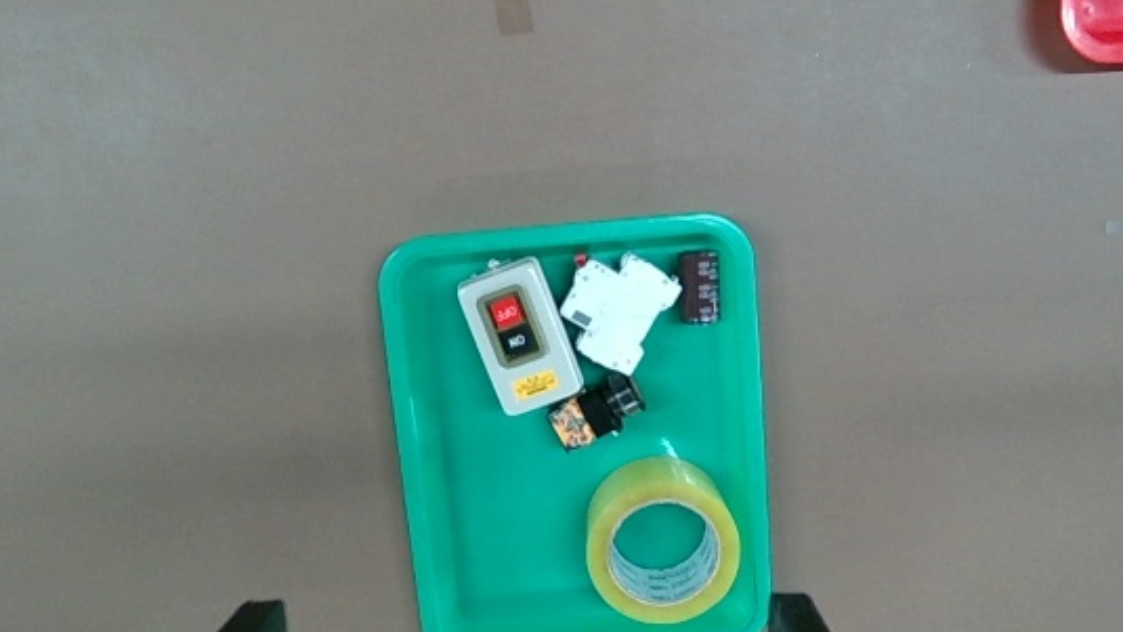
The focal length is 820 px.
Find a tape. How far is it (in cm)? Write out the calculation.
Pixel: (664, 595)
Opposite edges: (663, 456), (663, 622)
Apparent size = 622 - 456 = 166 px
Actual size: about 11.8 cm
Distance from the camera = focal length * actual size / apparent size = 820 * 11.8 / 166 = 58.3 cm
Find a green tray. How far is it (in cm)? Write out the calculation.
Pixel: (496, 494)
Opposite edges: (401, 459), (763, 426)
Apparent size = sqrt((763 - 401)^2 + (459 - 426)^2) = 364 px
Actual size: about 26.3 cm
Distance from the camera = focal length * actual size / apparent size = 820 * 26.3 / 364 = 59.2 cm
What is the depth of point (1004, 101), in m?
0.582
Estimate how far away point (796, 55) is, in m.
0.573
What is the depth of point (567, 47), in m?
0.569
